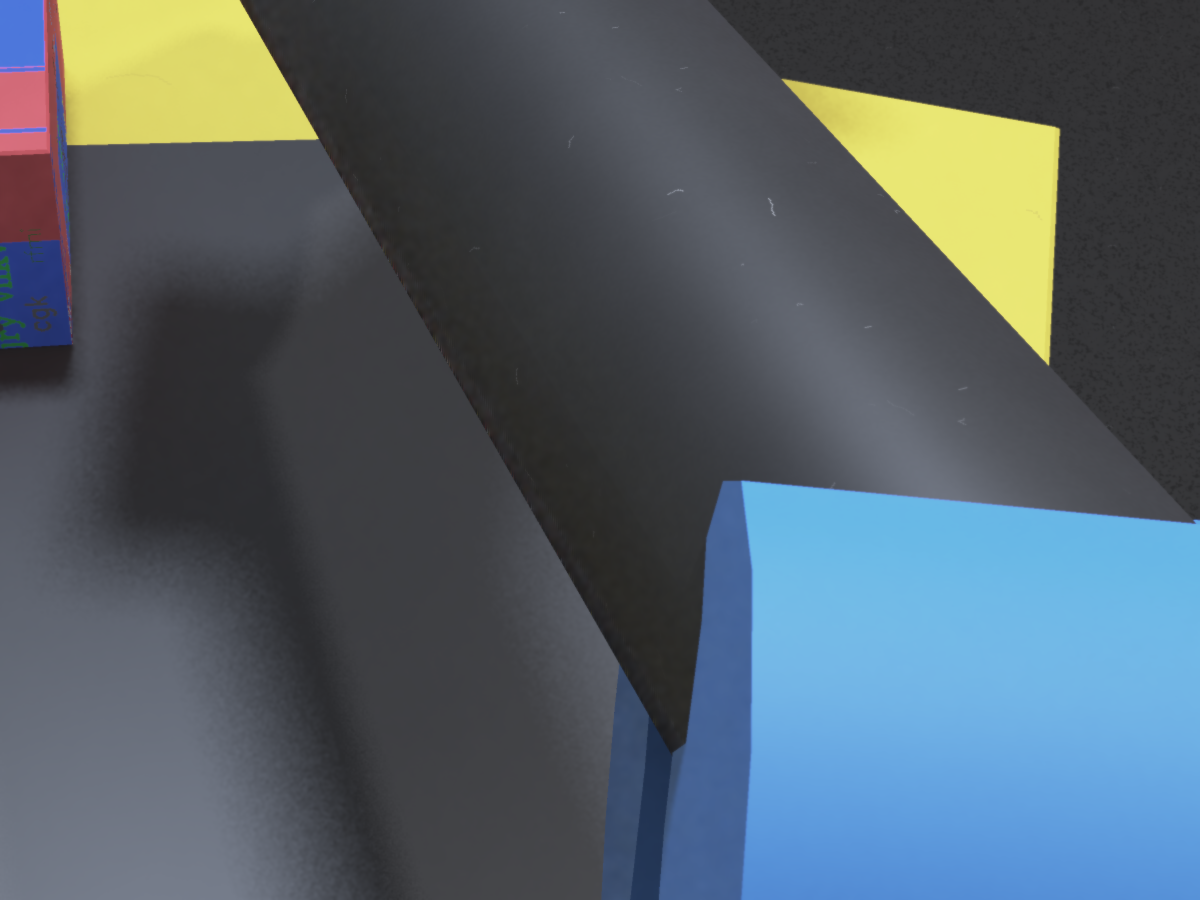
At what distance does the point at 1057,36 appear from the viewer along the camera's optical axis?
219.6 cm

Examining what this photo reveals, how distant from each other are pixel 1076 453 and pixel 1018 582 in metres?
0.043

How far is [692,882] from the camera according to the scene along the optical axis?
242mm

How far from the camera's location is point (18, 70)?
2.052ft

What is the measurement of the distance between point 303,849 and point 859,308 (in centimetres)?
32.9

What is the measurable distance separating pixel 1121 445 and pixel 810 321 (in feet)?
0.127

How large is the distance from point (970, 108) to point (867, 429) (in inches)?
75.20

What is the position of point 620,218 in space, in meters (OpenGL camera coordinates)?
(0.003, 0.030, -0.301)

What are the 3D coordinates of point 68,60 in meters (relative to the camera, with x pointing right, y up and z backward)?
(-0.170, 0.124, -0.743)

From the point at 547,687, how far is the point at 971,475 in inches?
14.29

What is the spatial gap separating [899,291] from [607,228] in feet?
0.139

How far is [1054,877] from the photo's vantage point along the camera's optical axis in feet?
0.657

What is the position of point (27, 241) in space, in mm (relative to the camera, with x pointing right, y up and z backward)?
(-155, 56, -630)

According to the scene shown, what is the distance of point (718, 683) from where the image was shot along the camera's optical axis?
0.235 meters

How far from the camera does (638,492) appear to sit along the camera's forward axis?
276mm

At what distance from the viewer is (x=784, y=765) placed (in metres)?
0.201

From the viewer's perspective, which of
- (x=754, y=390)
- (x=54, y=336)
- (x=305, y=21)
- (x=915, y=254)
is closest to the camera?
(x=754, y=390)

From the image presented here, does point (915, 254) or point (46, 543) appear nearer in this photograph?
point (915, 254)

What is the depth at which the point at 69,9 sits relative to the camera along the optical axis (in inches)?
29.86

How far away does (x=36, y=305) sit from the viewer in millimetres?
649

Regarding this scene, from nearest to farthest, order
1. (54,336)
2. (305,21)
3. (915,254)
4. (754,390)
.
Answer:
1. (754,390)
2. (915,254)
3. (305,21)
4. (54,336)

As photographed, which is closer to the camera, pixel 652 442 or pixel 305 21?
pixel 652 442
